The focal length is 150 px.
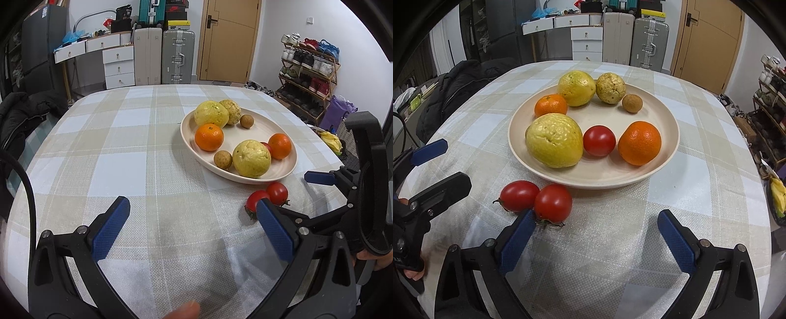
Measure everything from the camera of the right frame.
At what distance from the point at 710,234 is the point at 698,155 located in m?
0.107

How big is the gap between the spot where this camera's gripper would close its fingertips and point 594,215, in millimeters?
6

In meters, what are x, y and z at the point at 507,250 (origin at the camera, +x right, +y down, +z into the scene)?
(-0.048, 0.043, 0.062)

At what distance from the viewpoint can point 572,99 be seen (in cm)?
19.3

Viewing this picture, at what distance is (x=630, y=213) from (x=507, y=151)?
158mm

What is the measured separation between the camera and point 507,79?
351 millimetres

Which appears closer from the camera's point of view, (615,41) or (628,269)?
(628,269)

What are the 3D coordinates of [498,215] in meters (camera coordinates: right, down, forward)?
(-0.094, 0.045, 0.118)

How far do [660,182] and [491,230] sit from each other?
17.5cm

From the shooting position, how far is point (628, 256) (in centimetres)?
10.4

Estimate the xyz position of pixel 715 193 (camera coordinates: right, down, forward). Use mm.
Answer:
(142, 28, 137)

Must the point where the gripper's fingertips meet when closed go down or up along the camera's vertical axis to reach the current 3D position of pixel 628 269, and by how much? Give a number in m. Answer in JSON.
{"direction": "down", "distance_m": 0.042}

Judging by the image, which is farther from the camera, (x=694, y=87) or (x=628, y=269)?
(x=694, y=87)

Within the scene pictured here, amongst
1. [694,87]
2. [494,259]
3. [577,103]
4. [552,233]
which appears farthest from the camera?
[694,87]

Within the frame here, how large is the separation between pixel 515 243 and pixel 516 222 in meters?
0.014

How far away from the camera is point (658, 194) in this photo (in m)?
0.138

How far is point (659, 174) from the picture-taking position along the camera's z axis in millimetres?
151

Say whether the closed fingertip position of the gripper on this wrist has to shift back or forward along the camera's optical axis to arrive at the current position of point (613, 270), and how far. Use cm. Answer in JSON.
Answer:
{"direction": "back", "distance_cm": 3.2}

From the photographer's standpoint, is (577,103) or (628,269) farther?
(577,103)

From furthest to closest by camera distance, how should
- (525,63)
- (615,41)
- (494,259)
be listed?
(525,63) → (615,41) → (494,259)

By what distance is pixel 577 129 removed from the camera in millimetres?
132

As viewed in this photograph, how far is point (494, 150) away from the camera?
0.166m

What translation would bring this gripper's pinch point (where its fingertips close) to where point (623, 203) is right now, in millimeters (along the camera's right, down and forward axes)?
(23, -6, 3)

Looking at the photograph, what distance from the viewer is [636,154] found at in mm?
133

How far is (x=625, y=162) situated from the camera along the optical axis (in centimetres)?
15.6

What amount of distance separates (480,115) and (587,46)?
5.691ft
